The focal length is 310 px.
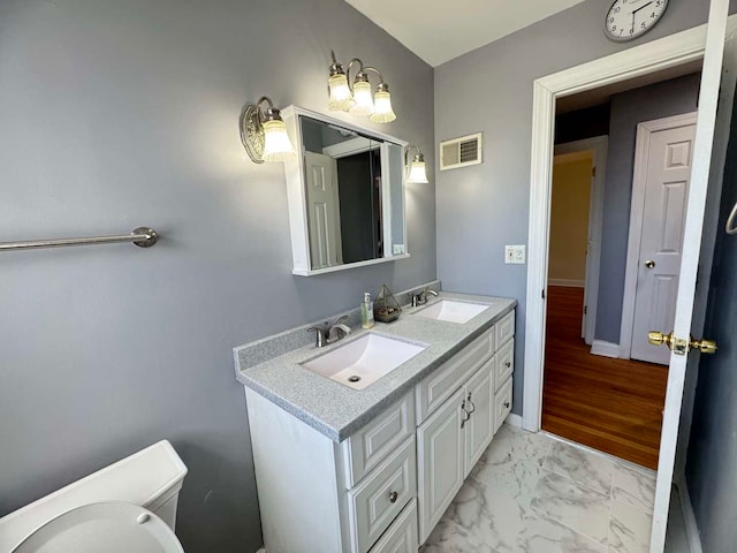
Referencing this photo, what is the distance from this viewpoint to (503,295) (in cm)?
196

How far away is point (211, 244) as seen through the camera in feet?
3.43

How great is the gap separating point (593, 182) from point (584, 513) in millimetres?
2869

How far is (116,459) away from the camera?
88cm

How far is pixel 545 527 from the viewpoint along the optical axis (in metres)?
1.37

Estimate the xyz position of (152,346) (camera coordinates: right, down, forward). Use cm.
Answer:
(-66, 21, 94)

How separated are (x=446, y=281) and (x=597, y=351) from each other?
79.5 inches

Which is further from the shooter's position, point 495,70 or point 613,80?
point 495,70

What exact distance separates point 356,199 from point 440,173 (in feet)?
2.87

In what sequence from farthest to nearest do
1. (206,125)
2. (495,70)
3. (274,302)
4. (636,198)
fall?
(636,198) > (495,70) > (274,302) > (206,125)

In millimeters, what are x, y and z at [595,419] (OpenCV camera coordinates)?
(1525, 961, 2062)

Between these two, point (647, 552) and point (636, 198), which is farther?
point (636, 198)

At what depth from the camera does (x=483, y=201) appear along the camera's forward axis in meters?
1.95

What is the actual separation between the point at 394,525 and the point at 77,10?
1.75m

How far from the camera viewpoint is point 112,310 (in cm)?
86

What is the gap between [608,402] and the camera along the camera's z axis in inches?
88.4

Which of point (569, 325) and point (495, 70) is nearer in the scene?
point (495, 70)

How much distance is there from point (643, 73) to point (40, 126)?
2.26m

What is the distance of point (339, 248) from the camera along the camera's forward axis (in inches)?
55.2

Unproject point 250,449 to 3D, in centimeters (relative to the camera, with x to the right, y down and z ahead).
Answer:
(-46, 67, 120)

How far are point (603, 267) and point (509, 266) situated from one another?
5.66 ft

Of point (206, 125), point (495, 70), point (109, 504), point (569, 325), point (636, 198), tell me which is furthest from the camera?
point (569, 325)

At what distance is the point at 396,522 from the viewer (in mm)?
1061
